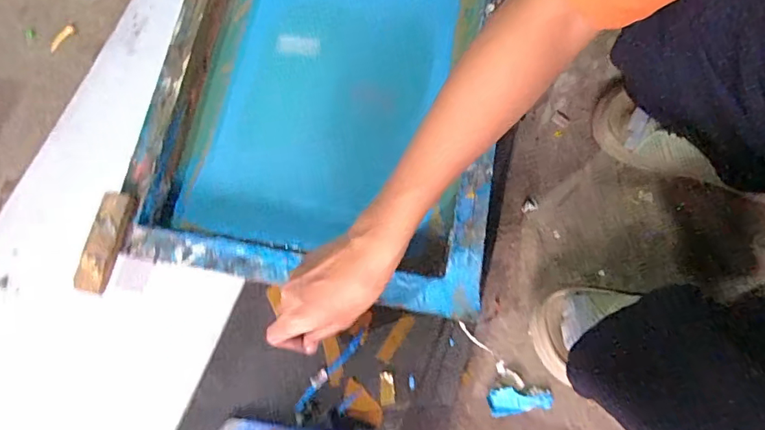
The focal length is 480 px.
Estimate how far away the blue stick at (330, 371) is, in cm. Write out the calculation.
Edge pixels: (365, 328), (295, 411)
Actual size ≈ 10.4 cm
Apparent size = √((365 − 295)² + (411 − 328)²) = 109 px
Depth = focal length × actual size ÷ apparent size = 480 × 10.4 ÷ 109 = 45.8 cm
